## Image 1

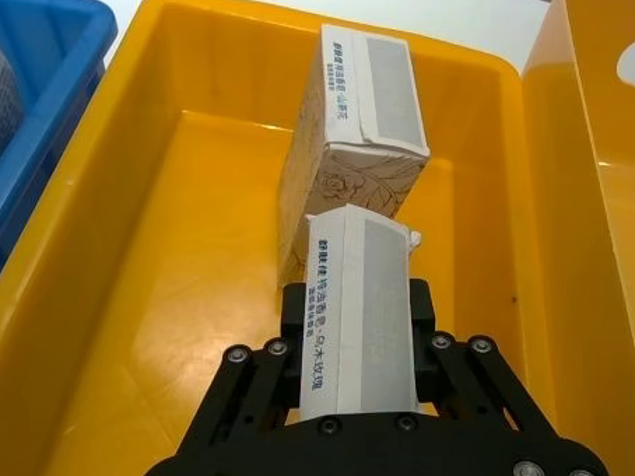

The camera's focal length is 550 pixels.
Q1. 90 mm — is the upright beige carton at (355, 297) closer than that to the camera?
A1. no

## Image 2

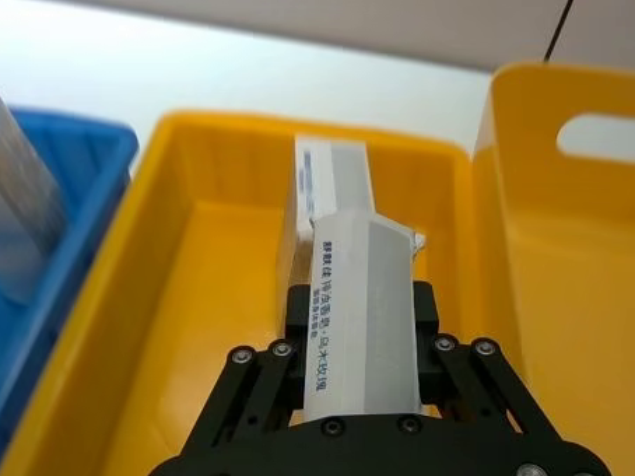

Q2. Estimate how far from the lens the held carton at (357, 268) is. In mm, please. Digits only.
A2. 149

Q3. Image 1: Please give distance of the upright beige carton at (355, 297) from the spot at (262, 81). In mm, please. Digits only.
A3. 165

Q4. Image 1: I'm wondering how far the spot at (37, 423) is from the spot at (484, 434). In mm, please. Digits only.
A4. 155

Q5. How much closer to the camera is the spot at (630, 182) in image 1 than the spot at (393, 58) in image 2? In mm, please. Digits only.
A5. 173

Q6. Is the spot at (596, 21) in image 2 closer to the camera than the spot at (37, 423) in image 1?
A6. no

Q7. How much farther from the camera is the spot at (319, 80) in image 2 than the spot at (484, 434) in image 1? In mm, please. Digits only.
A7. 349

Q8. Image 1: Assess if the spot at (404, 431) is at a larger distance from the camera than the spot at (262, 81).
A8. no

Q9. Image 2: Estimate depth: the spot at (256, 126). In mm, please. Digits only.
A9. 311

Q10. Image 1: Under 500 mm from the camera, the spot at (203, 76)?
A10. yes

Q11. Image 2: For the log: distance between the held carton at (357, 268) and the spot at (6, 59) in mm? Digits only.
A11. 431

